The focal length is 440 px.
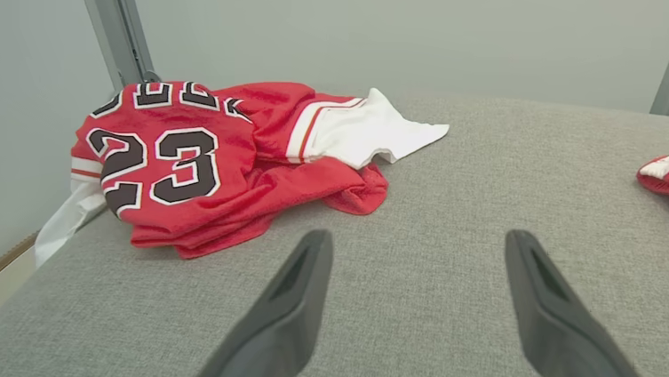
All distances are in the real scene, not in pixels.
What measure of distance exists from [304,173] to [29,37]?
22.03 inches

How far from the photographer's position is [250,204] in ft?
0.983

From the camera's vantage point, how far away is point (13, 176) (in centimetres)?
65.0

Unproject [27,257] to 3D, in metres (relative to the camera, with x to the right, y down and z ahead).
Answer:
(-0.423, 0.097, 0.657)

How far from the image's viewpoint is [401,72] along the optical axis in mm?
813

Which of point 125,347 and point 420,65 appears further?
point 420,65

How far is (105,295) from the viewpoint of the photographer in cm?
27.5

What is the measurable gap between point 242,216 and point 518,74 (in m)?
0.642

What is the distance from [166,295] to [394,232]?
143 mm

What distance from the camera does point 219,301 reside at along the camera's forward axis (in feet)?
0.845

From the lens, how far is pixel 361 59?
2.698 ft

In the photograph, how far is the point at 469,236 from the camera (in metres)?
0.278

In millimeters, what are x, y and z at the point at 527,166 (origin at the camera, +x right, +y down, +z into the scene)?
(159, -19, 342)

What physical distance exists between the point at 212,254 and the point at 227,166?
66 mm

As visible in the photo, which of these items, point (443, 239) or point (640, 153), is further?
point (640, 153)

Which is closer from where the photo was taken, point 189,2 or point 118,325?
point 118,325

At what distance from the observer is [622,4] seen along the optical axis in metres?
0.649

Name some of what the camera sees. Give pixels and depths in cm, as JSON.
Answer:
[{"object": "jersey", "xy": [191, 172], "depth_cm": 32.2}]
